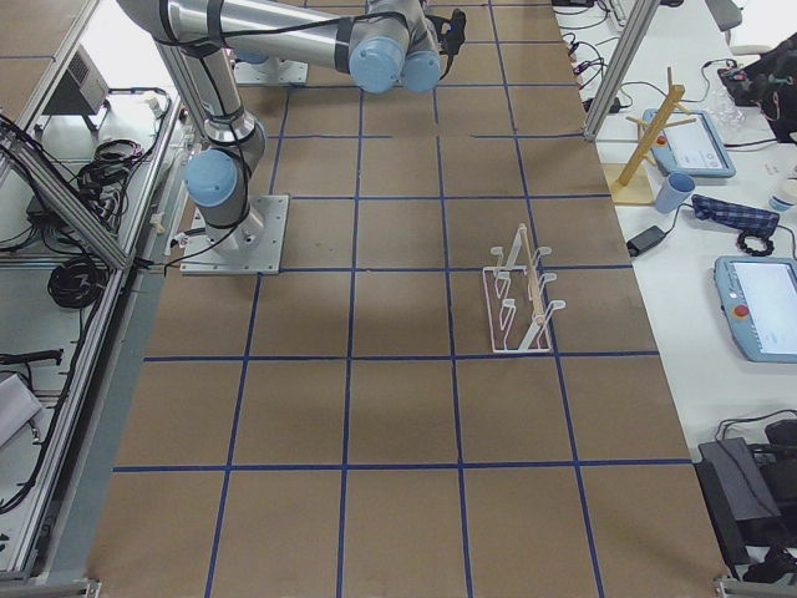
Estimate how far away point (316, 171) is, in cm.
134.6
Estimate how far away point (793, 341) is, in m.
1.128
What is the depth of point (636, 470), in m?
0.933
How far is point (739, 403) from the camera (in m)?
1.079
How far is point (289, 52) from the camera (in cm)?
70.4
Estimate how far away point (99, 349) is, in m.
1.814
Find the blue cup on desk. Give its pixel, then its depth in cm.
(678, 186), 130.7 cm
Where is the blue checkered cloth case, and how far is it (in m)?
(730, 213), 1.306 m
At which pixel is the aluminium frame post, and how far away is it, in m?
(638, 24), 1.102 m
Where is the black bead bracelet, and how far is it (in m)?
(741, 243), 1.306 m
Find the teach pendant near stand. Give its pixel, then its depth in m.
(696, 148), 1.462 m
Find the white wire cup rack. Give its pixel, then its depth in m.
(519, 310), 1.111 m
